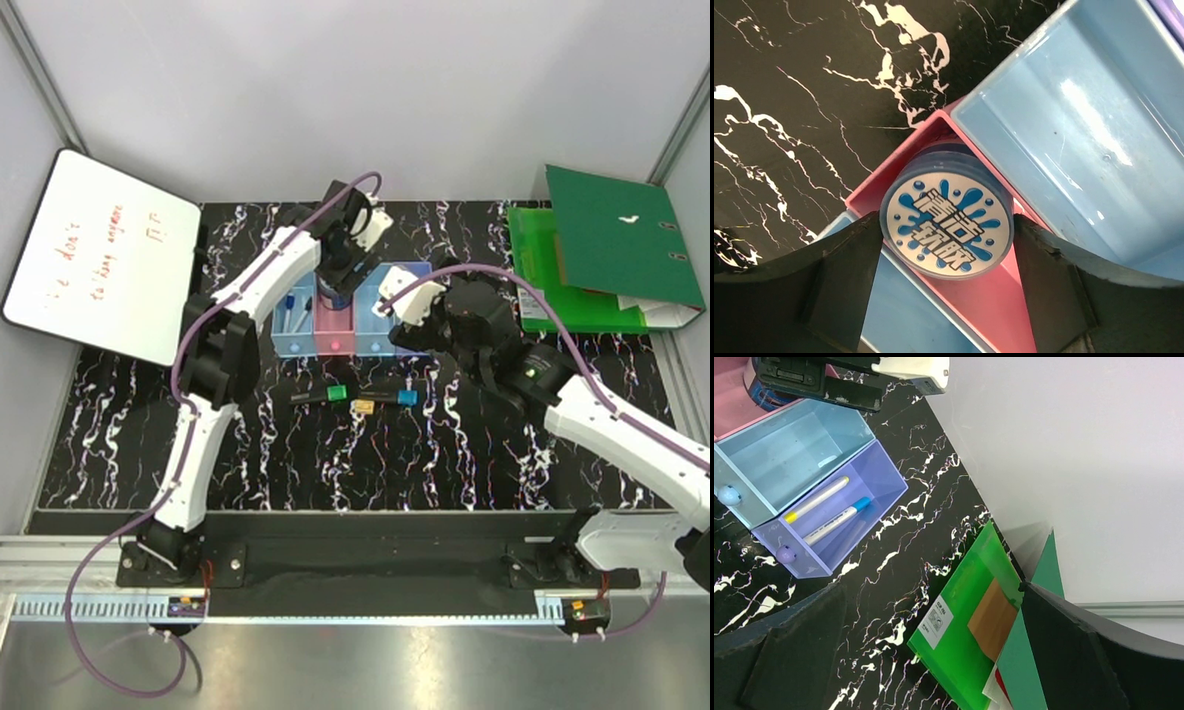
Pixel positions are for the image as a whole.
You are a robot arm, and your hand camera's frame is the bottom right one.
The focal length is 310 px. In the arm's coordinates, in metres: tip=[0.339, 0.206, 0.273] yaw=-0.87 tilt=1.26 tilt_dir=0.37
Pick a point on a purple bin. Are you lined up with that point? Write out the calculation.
Purple bin: at (849, 482)
Spot straight below the gripper: (759, 612)
Gap right in the picture ≈ 0.089 m
Gap up in the picture ≈ 0.179 m
Picture right, in the arm's axes = (cos(yaw), sin(yaw)) = (cos(-0.87), sin(-0.87)) = (0.645, -0.764)
Picture up, in the arm's axes = (-sin(yaw), cos(yaw)) = (0.764, 0.645)
Move = gap right × picture right + gap up × picture up = 0.089 × (0.645, -0.764) + 0.179 × (0.764, 0.645) = (0.194, 0.047) m
Goal = tip + move = (0.339, 0.206) + (0.194, 0.047) = (0.533, 0.253) m
Distance to move = √(0.194² + 0.047²) = 0.200 m
Lined up (within 0.02 m)? 0.200 ≥ 0.02, so no
